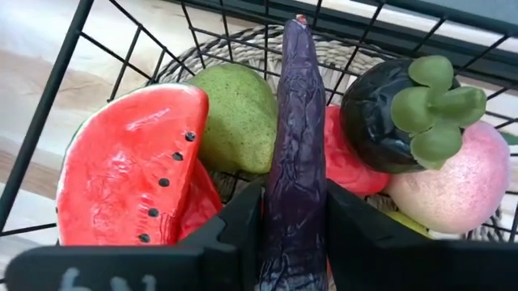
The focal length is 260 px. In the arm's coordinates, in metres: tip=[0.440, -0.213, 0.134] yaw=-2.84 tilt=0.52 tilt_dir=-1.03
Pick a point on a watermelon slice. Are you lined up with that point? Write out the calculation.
Watermelon slice: pixel (130, 192)
Going straight down, the gripper lands at: (286, 191)
Gap right in the picture ≈ -0.074 m
Gap up in the picture ≈ -0.002 m
Picture right, in the arm's axes = (cos(yaw), sin(yaw)) = (cos(-2.84), sin(-2.84)) = (-0.955, -0.297)
Picture up, in the arm's axes = (-sin(yaw), cos(yaw)) = (0.297, -0.955)
Move = gap right · picture right + gap up · picture up = -0.074 · (-0.955, -0.297) + (-0.002) · (0.297, -0.955) = (0.070, 0.024) m
New position = tip + move = (0.440, -0.213) + (0.070, 0.024) = (0.510, -0.189) m
Distance to move = √(0.070² + 0.024²) = 0.074 m
Lined up (within 0.02 m)? 0.074 ≥ 0.02, so no
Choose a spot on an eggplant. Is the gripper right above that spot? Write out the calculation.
Eggplant: pixel (378, 141)
Going straight down, the gripper lands at: (286, 191)
Gap right in the picture ≈ 0.046 m
Gap up in the picture ≈ 0.023 m
Picture right, in the arm's axes = (cos(yaw), sin(yaw)) = (cos(-2.84), sin(-2.84)) = (-0.955, -0.297)
Picture up, in the arm's axes = (-sin(yaw), cos(yaw)) = (0.297, -0.955)
Move = gap right · picture right + gap up · picture up = 0.046 · (-0.955, -0.297) + 0.023 · (0.297, -0.955) = (-0.037, -0.036) m
New position = tip + move = (0.440, -0.213) + (-0.037, -0.036) = (0.403, -0.249) m
Distance to move = √((-0.037)² + (-0.036)²) = 0.052 m
Lined up (within 0.02 m)? 0.052 ≥ 0.02, so no
